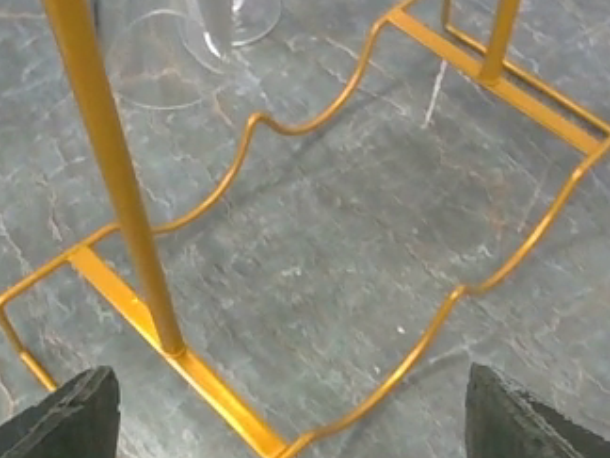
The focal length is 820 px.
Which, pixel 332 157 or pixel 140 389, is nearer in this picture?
pixel 140 389

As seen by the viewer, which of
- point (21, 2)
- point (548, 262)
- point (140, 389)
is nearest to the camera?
point (140, 389)

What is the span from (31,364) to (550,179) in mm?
308

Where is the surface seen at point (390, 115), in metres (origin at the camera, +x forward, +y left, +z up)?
(0.508, -0.053, 0.069)

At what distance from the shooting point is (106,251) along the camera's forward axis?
17.92 inches

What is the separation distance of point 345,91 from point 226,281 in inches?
5.82

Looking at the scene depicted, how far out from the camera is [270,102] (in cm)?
51.5

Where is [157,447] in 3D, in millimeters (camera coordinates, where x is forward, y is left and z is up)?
(391, 72, -107)

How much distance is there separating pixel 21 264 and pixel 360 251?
0.189 m

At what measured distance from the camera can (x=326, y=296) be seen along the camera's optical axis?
436 millimetres

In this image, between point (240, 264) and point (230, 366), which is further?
point (240, 264)

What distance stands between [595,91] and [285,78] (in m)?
0.195

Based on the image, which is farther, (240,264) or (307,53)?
(307,53)

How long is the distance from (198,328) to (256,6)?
0.246 m

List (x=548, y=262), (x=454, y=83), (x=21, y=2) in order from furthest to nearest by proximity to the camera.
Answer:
(x=21, y=2) → (x=454, y=83) → (x=548, y=262)

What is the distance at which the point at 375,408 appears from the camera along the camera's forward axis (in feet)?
1.314

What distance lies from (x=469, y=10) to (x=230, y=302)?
0.269 metres

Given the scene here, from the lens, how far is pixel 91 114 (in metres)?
0.226

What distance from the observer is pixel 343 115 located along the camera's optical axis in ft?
1.669

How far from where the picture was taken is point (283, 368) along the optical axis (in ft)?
1.355

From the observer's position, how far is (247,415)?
35.0 cm

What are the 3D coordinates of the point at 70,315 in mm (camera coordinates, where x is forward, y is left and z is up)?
(432, 125, -47)

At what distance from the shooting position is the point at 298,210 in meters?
0.469
